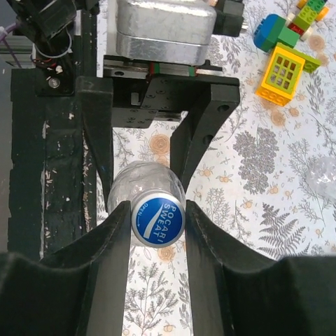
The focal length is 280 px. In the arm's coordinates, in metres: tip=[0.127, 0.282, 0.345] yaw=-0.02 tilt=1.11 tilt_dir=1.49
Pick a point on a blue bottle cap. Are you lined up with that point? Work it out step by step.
Blue bottle cap: pixel (158, 219)
Where the gripper would land if lowered straight down: (159, 206)
Offset right in the picture ≈ -0.001 m
Offset up in the picture ≈ -0.007 m
Picture right, in the arm's axes = (cos(yaw), sin(yaw)) = (cos(-0.02), sin(-0.02)) = (1.000, -0.020)
Picture up, in the arm's axes = (-sin(yaw), cos(yaw)) = (0.020, 1.000)
Move = offset right × picture right + offset up × picture up = -0.001 × (1.000, -0.020) + (-0.007) × (0.020, 1.000) = (-0.001, -0.007) m
New position = tip + move = (0.127, 0.282) + (-0.001, -0.007) = (0.126, 0.275) m
Length of the move = √((-0.001)² + (-0.007)²) = 0.007 m
Lined up (within 0.02 m)? 0.007 < 0.02, so yes
